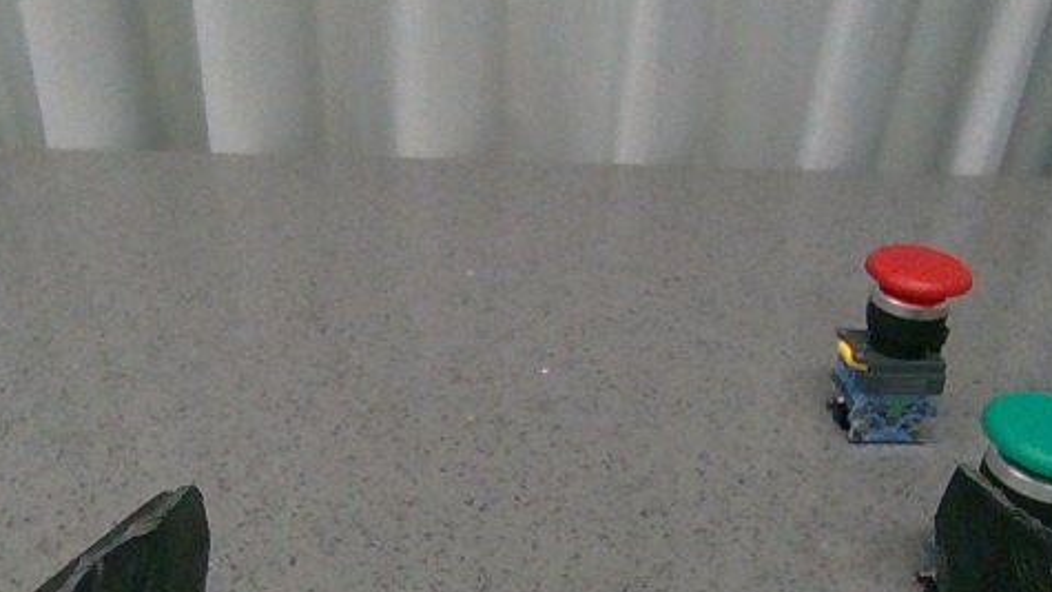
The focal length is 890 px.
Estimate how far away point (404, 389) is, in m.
0.396
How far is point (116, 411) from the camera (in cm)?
37.8
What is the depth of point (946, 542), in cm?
9.8
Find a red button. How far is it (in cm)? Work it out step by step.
Location: (922, 276)
Edges: (869, 274), (971, 274)
Size in the image = 971 - 869 = 102 px
Actual size ~ 3.6 cm
Depth = focal length * actual size / size in the image = 890 * 3.6 / 102 = 31.4 cm
